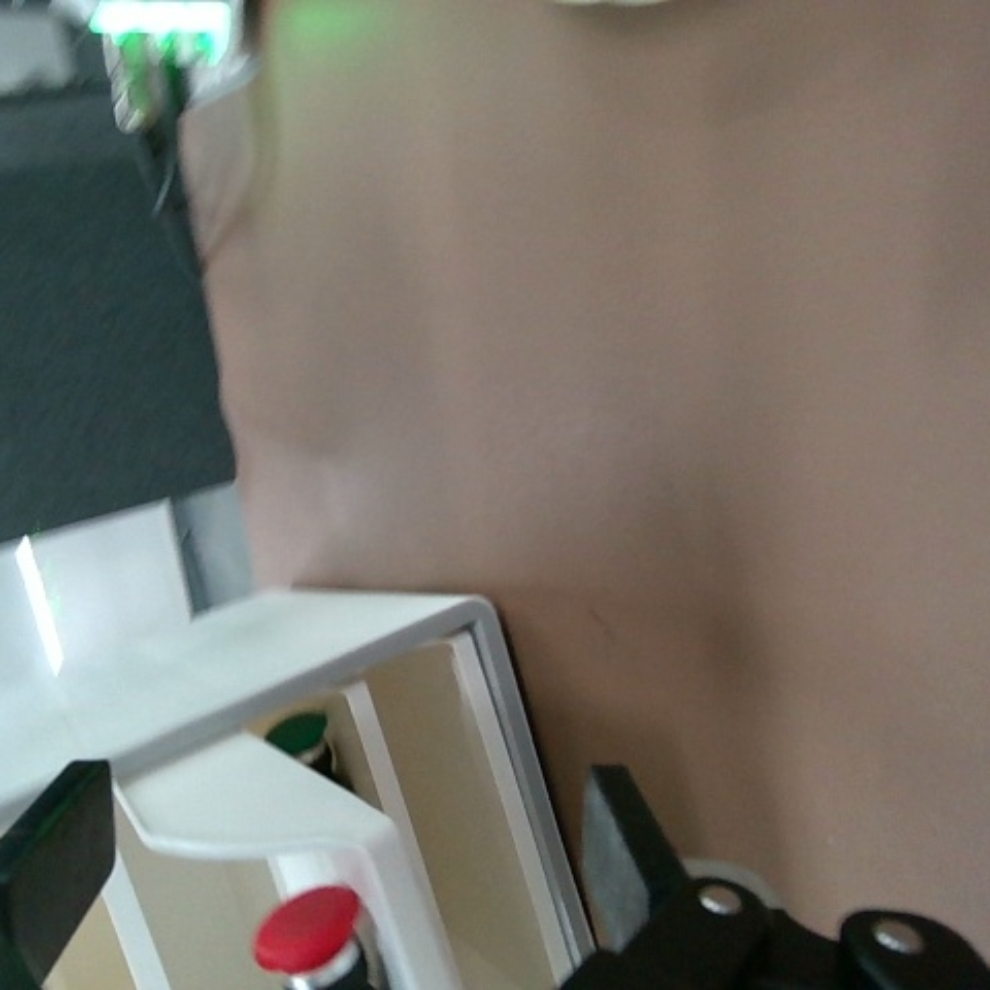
end effector approach offset of the red cap: 0.100 m.
alignment offset from the gripper's centerline to the red cap: 0.021 m to the left, then 0.093 m down.
